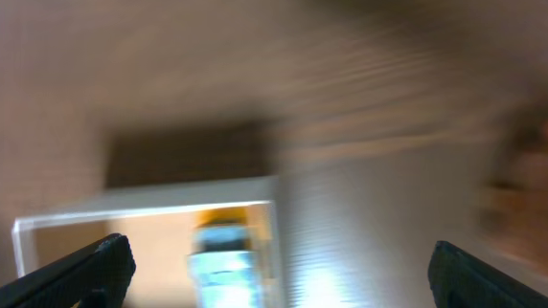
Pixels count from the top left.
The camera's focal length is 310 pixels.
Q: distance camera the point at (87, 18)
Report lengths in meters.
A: around 0.314 meters
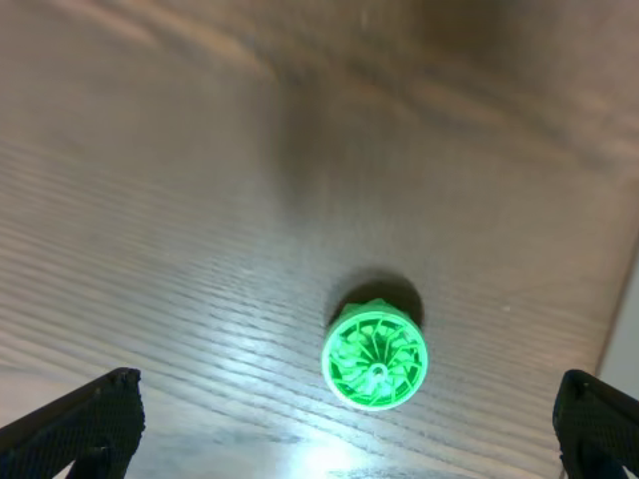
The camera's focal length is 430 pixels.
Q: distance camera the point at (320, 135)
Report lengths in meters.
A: around 0.219 meters
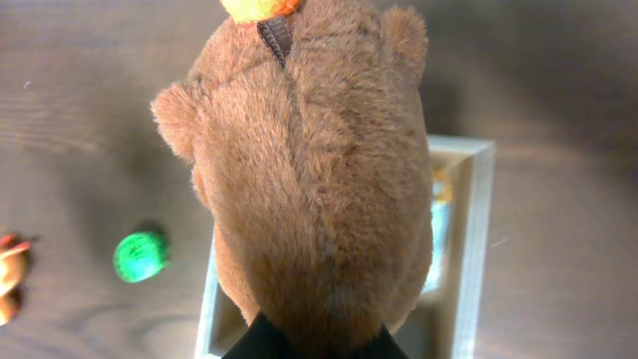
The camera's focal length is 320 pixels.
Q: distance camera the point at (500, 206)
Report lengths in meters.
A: around 0.301 meters
